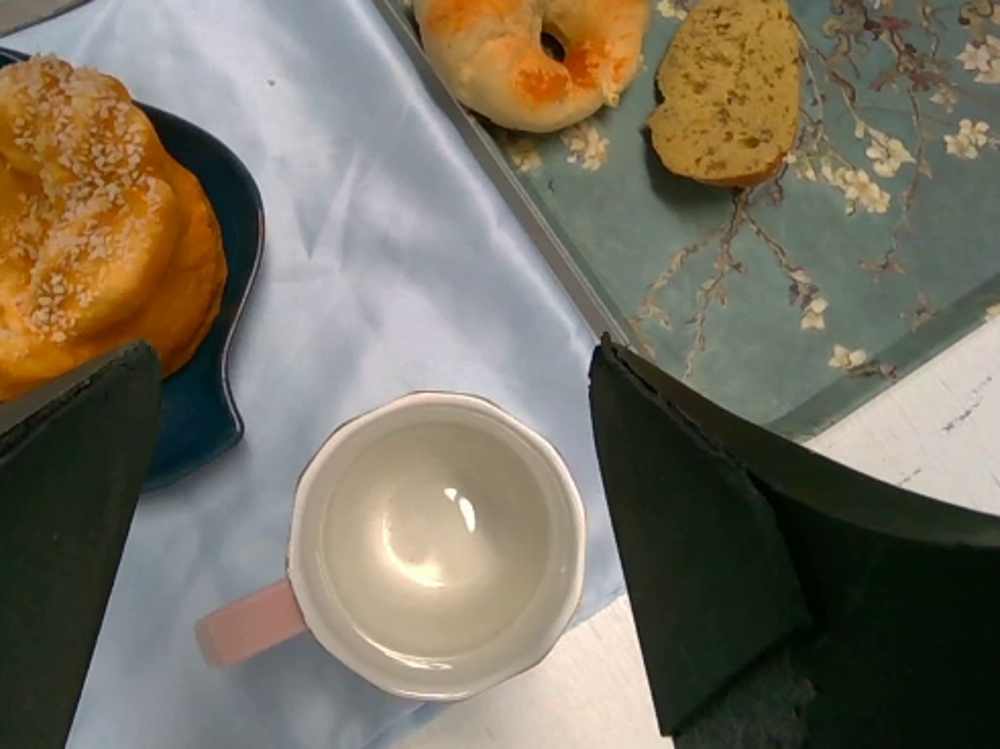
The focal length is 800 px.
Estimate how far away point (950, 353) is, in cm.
34.1
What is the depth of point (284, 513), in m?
0.326
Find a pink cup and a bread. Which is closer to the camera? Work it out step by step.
Pink cup: at (438, 546), depth ≈ 31.5 cm
Bread: at (21, 231), depth ≈ 28.6 cm
Compare the depths: 28.6 < 31.5
Closer to the camera: bread
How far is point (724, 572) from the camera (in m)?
0.092
